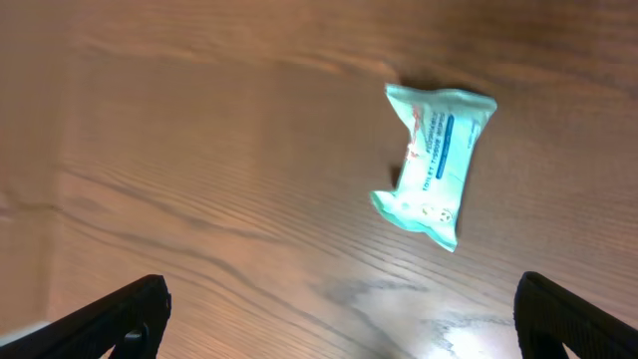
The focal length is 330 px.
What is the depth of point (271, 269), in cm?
35.2
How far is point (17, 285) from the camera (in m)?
0.514
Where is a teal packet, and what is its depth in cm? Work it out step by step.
Pixel: (444, 115)
Edge pixels: (403, 228), (443, 89)
Apparent size = √((443 − 403)² + (228 − 89)²) = 145 px
Real size ≈ 11.5 cm
Depth = focal length × real size / apparent size = 330 × 11.5 / 145 = 26.2 cm
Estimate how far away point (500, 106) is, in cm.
25.9
